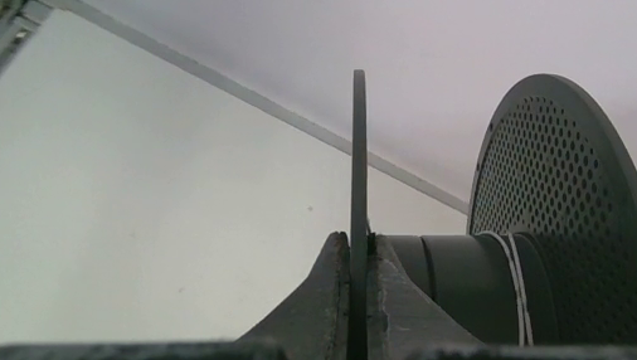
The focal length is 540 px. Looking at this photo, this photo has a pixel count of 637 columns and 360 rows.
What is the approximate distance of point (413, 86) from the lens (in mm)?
648

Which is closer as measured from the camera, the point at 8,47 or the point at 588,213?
the point at 588,213

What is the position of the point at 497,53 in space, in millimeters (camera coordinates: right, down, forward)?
(199, -140, 581)

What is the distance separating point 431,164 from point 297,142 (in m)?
0.197

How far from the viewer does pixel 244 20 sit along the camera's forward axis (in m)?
0.627

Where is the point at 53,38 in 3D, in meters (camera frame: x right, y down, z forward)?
(-0.283, -0.153, 0.607)

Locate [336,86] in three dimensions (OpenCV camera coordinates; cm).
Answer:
(2.5, -11.7, 67.8)

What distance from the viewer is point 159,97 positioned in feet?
2.086

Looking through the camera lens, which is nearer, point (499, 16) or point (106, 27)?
point (499, 16)

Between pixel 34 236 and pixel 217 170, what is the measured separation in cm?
19.4

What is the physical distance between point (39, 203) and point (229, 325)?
212 millimetres

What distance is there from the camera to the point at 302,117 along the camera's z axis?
0.726m

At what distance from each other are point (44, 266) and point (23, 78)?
0.655 ft

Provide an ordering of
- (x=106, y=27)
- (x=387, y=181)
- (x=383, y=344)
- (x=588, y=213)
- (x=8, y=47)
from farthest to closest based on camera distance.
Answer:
(x=387, y=181) > (x=106, y=27) > (x=8, y=47) > (x=588, y=213) > (x=383, y=344)

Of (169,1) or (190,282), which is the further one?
(169,1)

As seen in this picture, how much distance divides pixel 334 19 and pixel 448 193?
33.2cm

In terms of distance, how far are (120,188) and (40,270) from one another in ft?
0.352

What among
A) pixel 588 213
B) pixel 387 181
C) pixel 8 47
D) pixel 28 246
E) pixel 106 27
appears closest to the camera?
pixel 588 213

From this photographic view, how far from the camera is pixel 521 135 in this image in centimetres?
18.2

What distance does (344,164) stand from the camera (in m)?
0.720

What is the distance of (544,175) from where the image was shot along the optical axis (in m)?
0.163

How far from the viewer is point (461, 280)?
16.1 centimetres

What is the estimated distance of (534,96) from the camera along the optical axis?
175 mm
